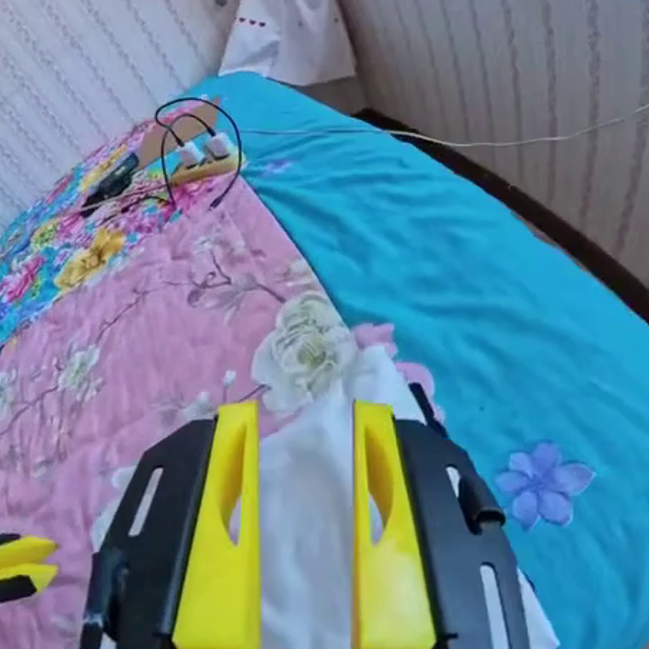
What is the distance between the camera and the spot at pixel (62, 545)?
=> 34.0 cm
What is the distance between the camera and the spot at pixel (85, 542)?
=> 33.8 cm
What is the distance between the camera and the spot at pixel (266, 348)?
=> 42.7 cm
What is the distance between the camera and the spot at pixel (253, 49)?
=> 128.0 cm
